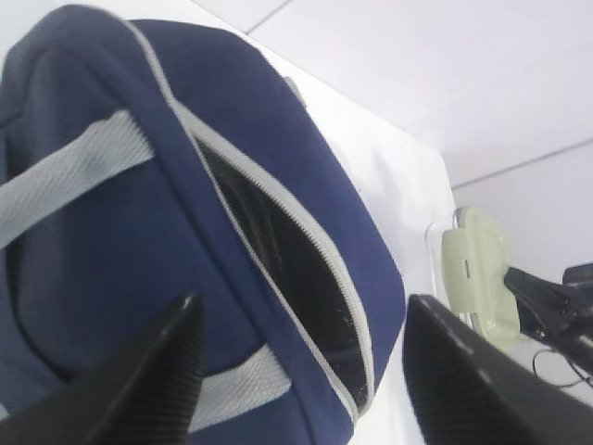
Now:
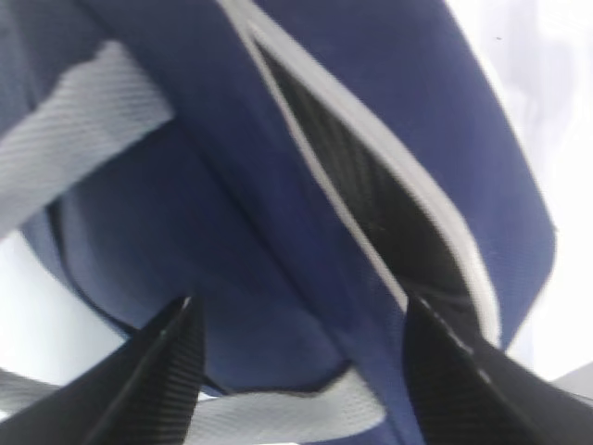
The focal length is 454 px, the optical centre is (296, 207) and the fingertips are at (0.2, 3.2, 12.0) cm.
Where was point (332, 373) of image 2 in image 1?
[249, 351]
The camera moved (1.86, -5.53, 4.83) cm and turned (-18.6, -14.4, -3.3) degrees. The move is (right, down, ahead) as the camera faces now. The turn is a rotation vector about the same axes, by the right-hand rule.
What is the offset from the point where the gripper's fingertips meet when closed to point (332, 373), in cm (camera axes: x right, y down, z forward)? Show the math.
Same point in image 1: (249, 351)
Lens distortion: small
Without the rotation = (249, 351) rotated by (18.6, 14.4, 3.3) degrees = (361, 199)
Shift in y = 199 − 373 = -174 px
Pixels from centre = 199 − 207 = -8 px
Depth = (focal length × move down − pixels from centre × move ahead) / shift = (454 × (-5.53) − (-8) × 4.83) / (-174) = (-2510.62 − (-38.64)) / (-174) = -2471.98 / (-174) = 14.2 cm
Right of the camera = (x − centre x) × depth / focal length = (332 − 296) × 14.2 / 454 = 1.1 cm
Down from the camera = (y − centre y) × depth / focal length = (373 − 207) × 14.2 / 454 = 5.2 cm
Offset = (right, down, depth) − fingertips = (1.1, 5.2, 14.2) − (0.2, 3.2, 12.0) = (0.9, 2.0, 2.2) cm
Between the fingers? no
